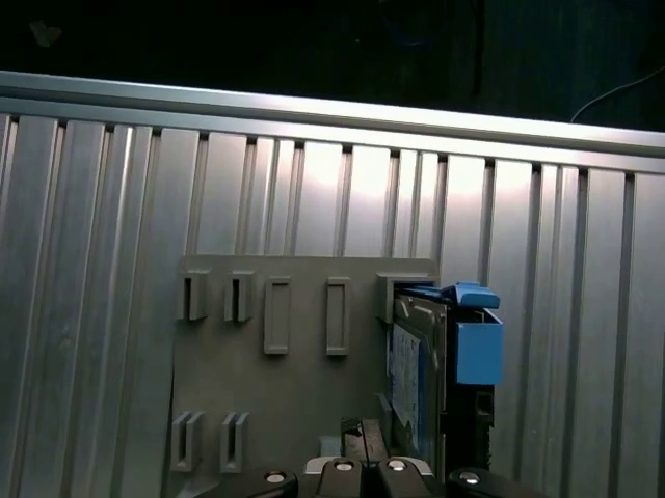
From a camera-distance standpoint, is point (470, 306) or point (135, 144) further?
point (135, 144)

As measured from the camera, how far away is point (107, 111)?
334mm

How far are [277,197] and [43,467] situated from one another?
283 millimetres

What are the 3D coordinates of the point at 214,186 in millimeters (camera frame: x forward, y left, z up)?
(333, 96, 55)

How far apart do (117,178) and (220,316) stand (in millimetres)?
141

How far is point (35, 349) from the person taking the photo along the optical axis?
12.76 inches

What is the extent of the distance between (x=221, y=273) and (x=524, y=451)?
28.2 centimetres

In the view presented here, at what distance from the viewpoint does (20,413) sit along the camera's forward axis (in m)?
0.322

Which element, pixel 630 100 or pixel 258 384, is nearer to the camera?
pixel 258 384

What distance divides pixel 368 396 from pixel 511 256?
162mm

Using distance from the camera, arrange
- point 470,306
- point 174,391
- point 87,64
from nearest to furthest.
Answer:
point 470,306 < point 174,391 < point 87,64

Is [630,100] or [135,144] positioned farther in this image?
[630,100]

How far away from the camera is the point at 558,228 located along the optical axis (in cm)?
33.9

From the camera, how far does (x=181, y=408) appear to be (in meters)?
0.320

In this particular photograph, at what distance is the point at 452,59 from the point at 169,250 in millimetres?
1054

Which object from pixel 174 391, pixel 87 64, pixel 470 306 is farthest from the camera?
pixel 87 64

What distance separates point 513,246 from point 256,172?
0.219 m

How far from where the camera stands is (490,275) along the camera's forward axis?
33.4 cm

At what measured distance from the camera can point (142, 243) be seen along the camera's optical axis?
1.082 feet

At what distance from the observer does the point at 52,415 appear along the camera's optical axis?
0.323 metres

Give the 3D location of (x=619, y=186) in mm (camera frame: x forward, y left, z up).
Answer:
(339, -239, 57)

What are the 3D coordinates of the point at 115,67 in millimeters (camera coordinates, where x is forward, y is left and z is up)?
(1095, 585, 503)

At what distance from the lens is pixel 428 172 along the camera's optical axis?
0.338 meters
